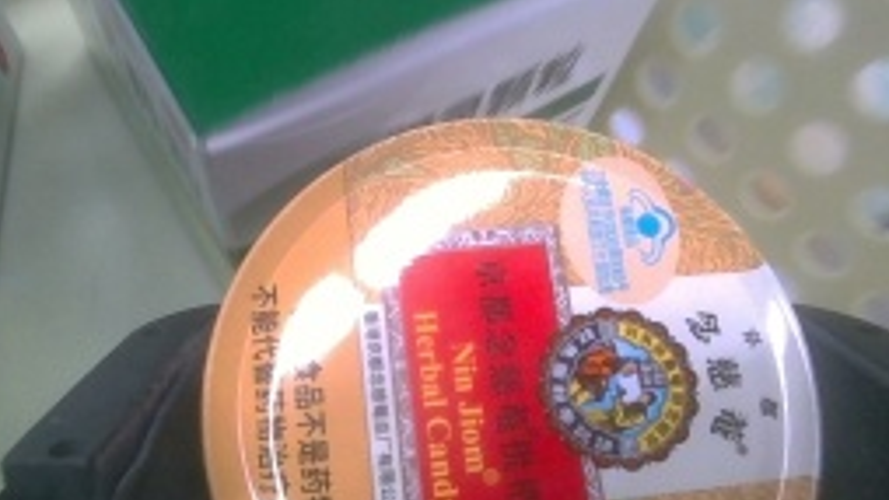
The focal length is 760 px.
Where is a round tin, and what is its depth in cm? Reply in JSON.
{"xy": [512, 417], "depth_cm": 6.8}
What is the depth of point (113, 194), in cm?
16.2
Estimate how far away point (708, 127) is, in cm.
14.5
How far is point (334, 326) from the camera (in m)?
0.070
